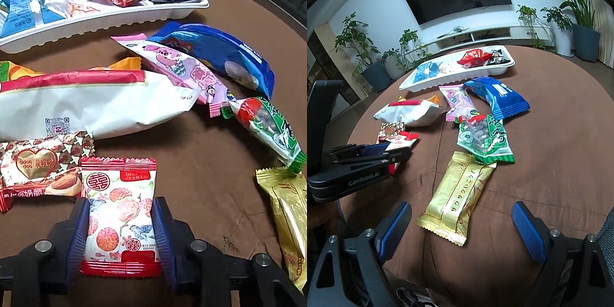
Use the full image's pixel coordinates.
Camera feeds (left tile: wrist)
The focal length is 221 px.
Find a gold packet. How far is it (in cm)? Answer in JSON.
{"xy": [301, 223], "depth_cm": 11.0}
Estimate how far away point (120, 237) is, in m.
0.11
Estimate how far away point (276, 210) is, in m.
0.12
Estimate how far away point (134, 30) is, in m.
0.25
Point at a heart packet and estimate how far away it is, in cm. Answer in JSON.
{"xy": [34, 170], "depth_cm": 13.4}
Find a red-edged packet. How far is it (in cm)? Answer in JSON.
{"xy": [120, 216], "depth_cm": 11.3}
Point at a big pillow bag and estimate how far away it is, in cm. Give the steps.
Location: (70, 106)
Opposite edges: (72, 71), (74, 132)
Apparent size = √((74 - 72)² + (132 - 71)²) = 61 px
True size ≈ 4.0 cm
Distance from the camera = focal length · true size / apparent size = 221 · 4.0 / 61 = 14.5 cm
